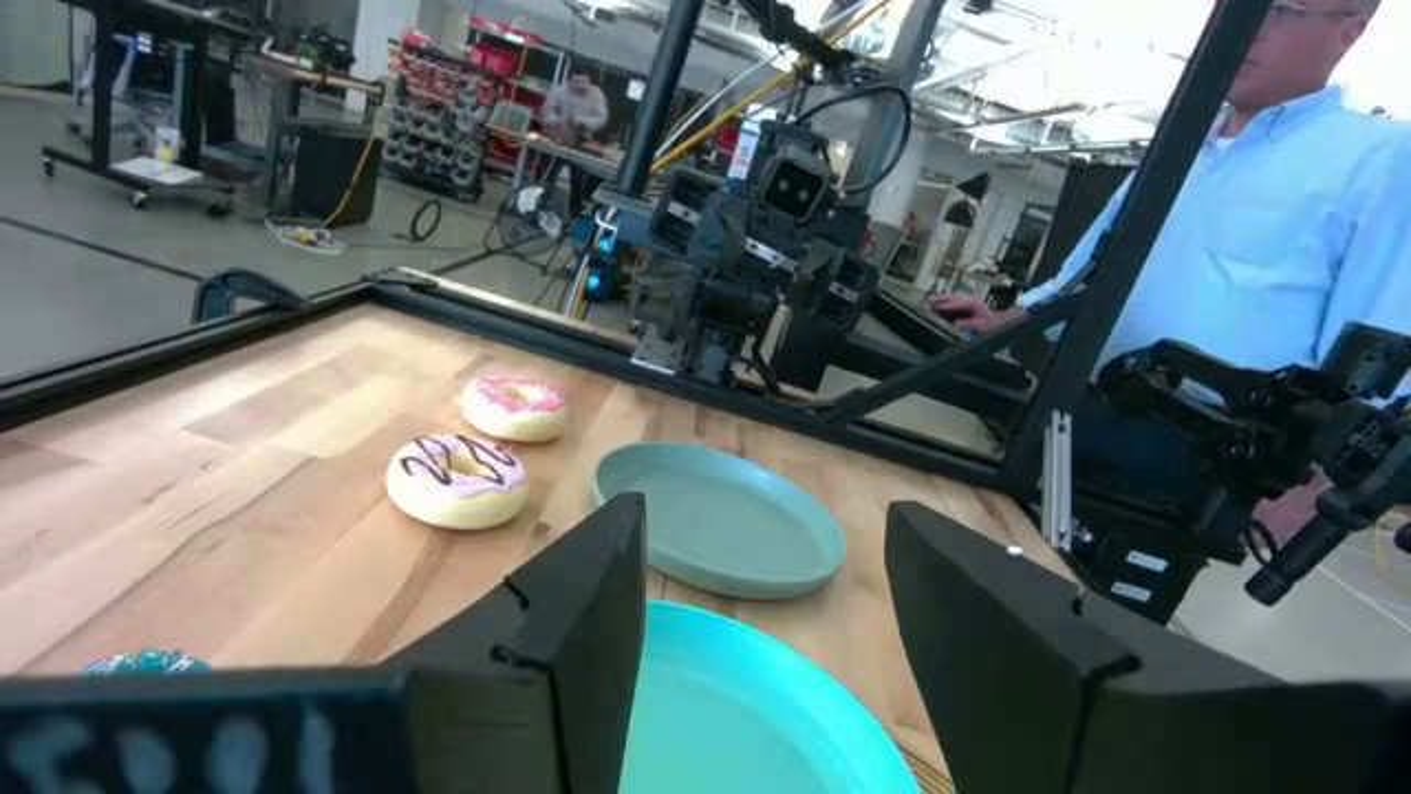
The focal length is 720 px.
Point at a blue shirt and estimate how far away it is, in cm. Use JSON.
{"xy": [1282, 254], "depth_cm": 90.4}
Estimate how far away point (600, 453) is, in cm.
57.0
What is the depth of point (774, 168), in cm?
56.7
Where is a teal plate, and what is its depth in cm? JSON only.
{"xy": [746, 541], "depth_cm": 49.6}
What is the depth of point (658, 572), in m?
0.43
